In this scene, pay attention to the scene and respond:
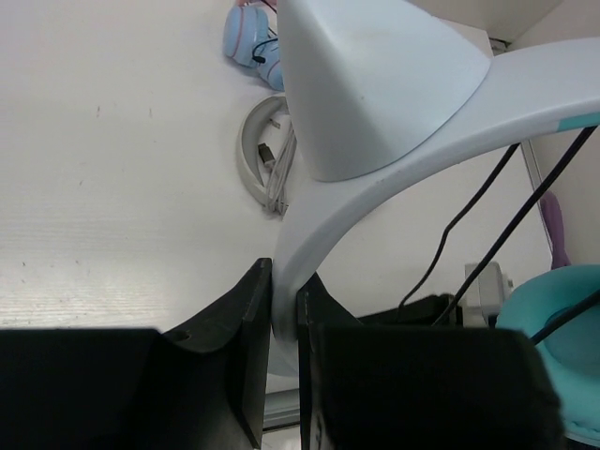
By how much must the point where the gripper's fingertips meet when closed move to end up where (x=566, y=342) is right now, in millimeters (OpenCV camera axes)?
(123, 34, 11)

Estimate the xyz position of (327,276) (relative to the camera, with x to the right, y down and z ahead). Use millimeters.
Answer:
(40, 68, 531)

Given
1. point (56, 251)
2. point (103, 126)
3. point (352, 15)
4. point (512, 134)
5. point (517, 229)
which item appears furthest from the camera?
point (517, 229)

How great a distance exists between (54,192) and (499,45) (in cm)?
97.4

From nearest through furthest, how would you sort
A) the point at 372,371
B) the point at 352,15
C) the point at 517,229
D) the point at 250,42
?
the point at 372,371, the point at 352,15, the point at 250,42, the point at 517,229

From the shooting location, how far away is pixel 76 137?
458 mm

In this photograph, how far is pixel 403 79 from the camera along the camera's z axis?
96mm

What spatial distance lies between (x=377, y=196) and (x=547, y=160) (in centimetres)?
89.7

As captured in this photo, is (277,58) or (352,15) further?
(277,58)

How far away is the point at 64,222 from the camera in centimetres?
42.7

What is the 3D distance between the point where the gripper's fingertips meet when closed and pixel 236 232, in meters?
0.360

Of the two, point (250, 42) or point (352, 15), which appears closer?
point (352, 15)

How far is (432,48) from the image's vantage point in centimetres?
9.8

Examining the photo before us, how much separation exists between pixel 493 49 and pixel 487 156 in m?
0.321

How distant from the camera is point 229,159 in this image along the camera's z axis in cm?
52.5

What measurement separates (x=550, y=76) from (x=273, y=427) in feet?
1.530

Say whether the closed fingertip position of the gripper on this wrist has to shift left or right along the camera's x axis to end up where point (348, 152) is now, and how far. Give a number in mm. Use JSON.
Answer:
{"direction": "right", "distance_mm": 20}

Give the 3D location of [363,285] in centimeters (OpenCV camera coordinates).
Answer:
(9.4, 8.5, 54.7)

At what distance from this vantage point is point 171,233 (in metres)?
0.468

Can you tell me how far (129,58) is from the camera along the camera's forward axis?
51.3 cm

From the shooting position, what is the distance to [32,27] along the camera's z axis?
0.476 m

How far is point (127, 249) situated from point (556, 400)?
0.474 meters

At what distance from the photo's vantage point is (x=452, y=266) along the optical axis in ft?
2.027

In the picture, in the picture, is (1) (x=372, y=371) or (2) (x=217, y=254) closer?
(1) (x=372, y=371)

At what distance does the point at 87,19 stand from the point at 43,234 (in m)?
0.311

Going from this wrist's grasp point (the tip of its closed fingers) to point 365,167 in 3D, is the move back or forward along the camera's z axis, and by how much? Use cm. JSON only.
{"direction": "back", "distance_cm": 4.9}

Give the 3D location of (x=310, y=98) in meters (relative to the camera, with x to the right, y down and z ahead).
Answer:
(0.003, -0.038, 0.108)
